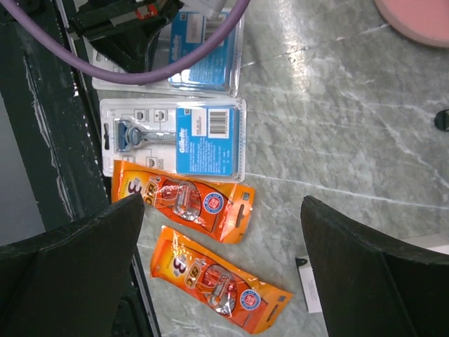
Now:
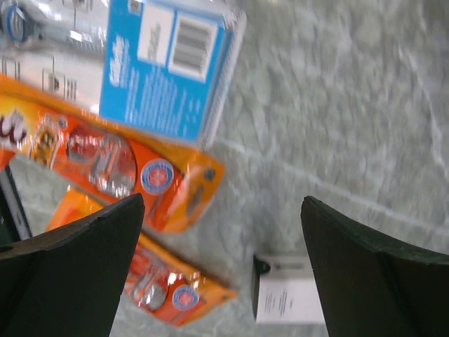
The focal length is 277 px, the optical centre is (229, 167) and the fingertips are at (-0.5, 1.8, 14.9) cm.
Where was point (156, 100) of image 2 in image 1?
[205, 155]
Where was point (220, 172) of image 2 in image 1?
[252, 193]
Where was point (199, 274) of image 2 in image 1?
[257, 279]
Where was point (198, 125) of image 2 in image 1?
[231, 164]
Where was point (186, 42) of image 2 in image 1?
[215, 121]
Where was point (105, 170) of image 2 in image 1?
[183, 203]
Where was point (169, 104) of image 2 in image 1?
[212, 156]
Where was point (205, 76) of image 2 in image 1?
[228, 135]
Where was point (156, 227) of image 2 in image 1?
[218, 240]
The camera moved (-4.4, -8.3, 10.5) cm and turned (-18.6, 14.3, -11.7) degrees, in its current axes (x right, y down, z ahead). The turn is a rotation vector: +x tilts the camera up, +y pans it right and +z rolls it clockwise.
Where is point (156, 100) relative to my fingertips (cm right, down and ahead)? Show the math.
Same point in image 1: (205, 155)
Lens distortion: small
With the camera's turn undone = (205, 155) rotated by (18.6, -14.3, 11.7) degrees = (141, 44)
Shift in y = 44 - 100 = -56 px
Pixels from centre = 44 - 167 = -123 px
Depth = (focal length * move down - pixels from centre * move ahead) / shift = (277 * (-8.3) - (-123) * 10.5) / (-56) = (-2299.1 - (-1291.5)) / (-56) = -1007.6 / (-56) = 18.0 cm
Right of the camera = (x - centre x) * depth / focal length = (156 - 229) * 18.0 / 277 = -4.7 cm
Down from the camera = (y - centre y) * depth / focal length = (100 - 167) * 18.0 / 277 = -4.4 cm
From the fingertips = (right, down, depth) - fingertips = (-4.7, -4.4, 18.0) - (-0.5, 1.8, 14.9) = (-4.2, -6.2, 3.1) cm
Would the fingertips close on that exact spot? no
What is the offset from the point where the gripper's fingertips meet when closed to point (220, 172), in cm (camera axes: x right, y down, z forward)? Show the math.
Same point in image 1: (252, 193)
Lens distortion: small
With the camera's turn undone = (252, 193) rotated by (18.6, -14.3, 11.7) degrees = (186, 99)
Shift in y = 99 - 172 = -73 px
Pixels from centre = 99 - 167 = -68 px
Depth = (focal length * move down - pixels from centre * move ahead) / shift = (277 * (-8.3) - (-68) * 10.5) / (-73) = (-2299.1 - (-714)) / (-73) = -1585.1 / (-73) = 21.7 cm
Right of the camera = (x - centre x) * depth / focal length = (220 - 229) * 21.7 / 277 = -0.7 cm
Down from the camera = (y - centre y) * depth / focal length = (172 - 167) * 21.7 / 277 = 0.4 cm
From the fingertips = (right, down, depth) - fingertips = (-0.7, 0.4, 21.7) - (-0.5, 1.8, 14.9) = (-0.2, -1.4, 6.8) cm
Would the fingertips close on that exact spot? no
